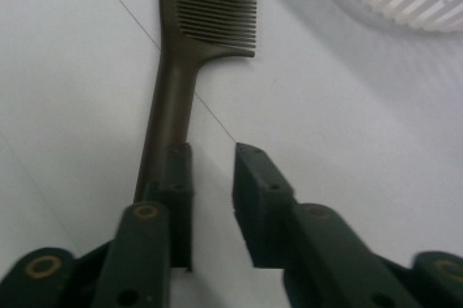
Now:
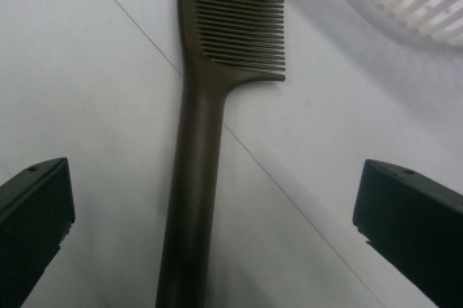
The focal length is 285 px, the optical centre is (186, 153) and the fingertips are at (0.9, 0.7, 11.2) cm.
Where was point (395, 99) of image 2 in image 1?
[360, 79]
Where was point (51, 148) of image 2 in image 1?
[40, 113]
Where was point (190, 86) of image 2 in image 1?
[165, 58]
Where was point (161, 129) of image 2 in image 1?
[139, 98]
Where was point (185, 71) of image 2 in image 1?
[162, 45]
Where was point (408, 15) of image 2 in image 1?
[384, 5]
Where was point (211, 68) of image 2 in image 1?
[185, 43]
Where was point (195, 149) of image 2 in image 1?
[166, 114]
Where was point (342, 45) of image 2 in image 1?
[312, 27]
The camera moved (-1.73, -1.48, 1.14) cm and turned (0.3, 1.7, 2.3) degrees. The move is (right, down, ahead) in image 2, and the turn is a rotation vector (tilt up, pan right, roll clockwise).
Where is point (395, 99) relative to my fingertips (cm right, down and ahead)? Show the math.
Match in image 1: (360, 79)
Lens distortion: small
Corrected for the turn = (360, 79) rotated by (-0.3, -1.7, -2.3) degrees = (345, 75)
Parallax in x = 345 - 395 = -50 px
Pixels from centre = 345 - 186 = 159 px
Depth = (focal length * move right - pixels from centre * move ahead) / parallax = (285 * (-1.73) - 159 * 1.14) / (-50) = (-493.05 - 181.26) / (-50) = -674.31 / (-50) = 13.5 cm
Right of the camera = (x - centre x) * depth / focal length = (395 - 186) * 13.5 / 285 = 9.9 cm
Down from the camera = (y - centre y) * depth / focal length = (99 - 153) * 13.5 / 285 = -2.6 cm
From the fingertips = (right, down, depth) - fingertips = (9.9, -2.6, 13.5) - (0.9, 0.7, 11.2) = (9.0, -3.3, 2.3) cm
Between the fingers? no
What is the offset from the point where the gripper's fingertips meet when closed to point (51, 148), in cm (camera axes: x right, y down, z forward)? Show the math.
Match in image 1: (40, 113)
Lens distortion: small
Corrected for the turn = (40, 113) rotated by (-0.3, -1.7, -2.3) degrees = (28, 120)
Parallax in y = 120 - 148 = -28 px
Pixels from centre = 120 - 153 = -33 px
Depth = (focal length * move down - pixels from centre * move ahead) / parallax = (285 * (-1.48) - (-33) * 1.14) / (-28) = (-421.8 - (-37.62)) / (-28) = -384.18 / (-28) = 13.7 cm
Right of the camera = (x - centre x) * depth / focal length = (51 - 186) * 13.7 / 285 = -6.5 cm
Down from the camera = (y - centre y) * depth / focal length = (148 - 153) * 13.7 / 285 = -0.2 cm
From the fingertips = (right, down, depth) - fingertips = (-6.5, -0.2, 13.7) - (0.9, 0.7, 11.2) = (-7.4, -0.9, 2.5) cm
Between the fingers? no
